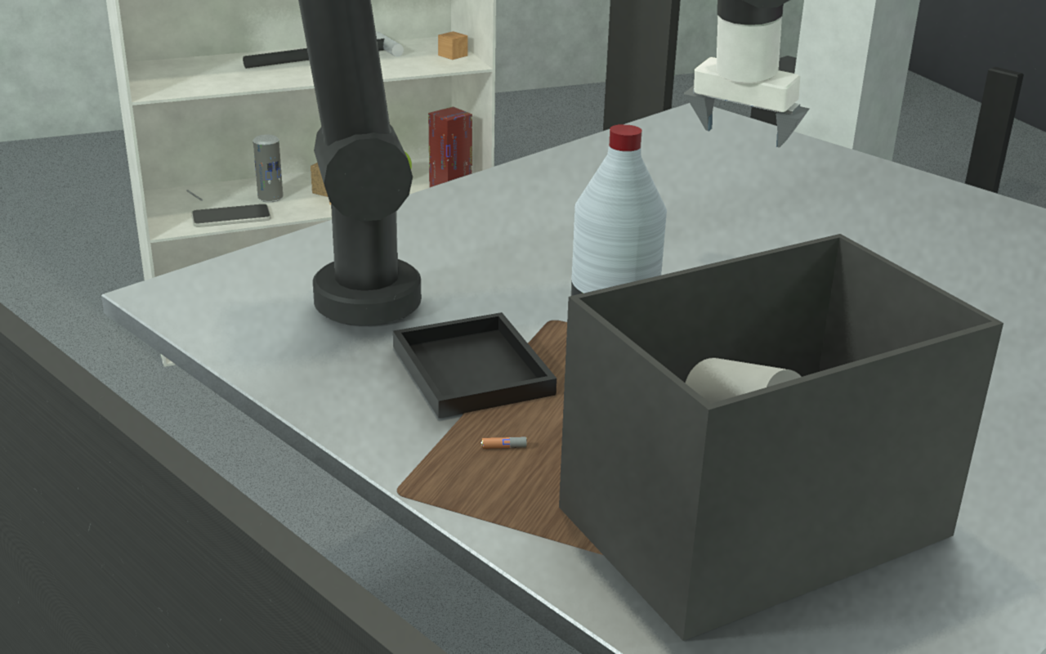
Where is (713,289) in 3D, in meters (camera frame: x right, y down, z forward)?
(0.172, -0.034, 1.117)

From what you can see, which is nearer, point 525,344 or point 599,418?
point 599,418

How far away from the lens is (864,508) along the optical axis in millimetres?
1040

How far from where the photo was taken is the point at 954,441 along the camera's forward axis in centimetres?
106.2

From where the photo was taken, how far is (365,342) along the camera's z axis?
141.8 centimetres

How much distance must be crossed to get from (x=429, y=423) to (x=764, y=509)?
0.416 metres

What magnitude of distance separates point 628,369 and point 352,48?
542 millimetres

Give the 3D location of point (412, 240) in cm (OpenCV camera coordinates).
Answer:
(-14.9, -11.6, 166.9)

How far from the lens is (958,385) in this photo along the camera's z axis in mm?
1029

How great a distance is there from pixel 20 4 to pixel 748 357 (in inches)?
119.49

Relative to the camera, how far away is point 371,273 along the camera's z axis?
1.449 metres

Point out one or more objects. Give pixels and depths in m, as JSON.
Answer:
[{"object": "tray", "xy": [473, 365], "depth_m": 1.372}]

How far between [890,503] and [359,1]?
737 millimetres

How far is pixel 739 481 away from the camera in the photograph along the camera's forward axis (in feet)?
3.099

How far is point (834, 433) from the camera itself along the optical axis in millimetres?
976

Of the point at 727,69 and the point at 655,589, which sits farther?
the point at 727,69

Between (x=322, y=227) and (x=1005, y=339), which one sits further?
(x=322, y=227)

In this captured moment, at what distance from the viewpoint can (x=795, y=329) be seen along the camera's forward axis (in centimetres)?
119.3
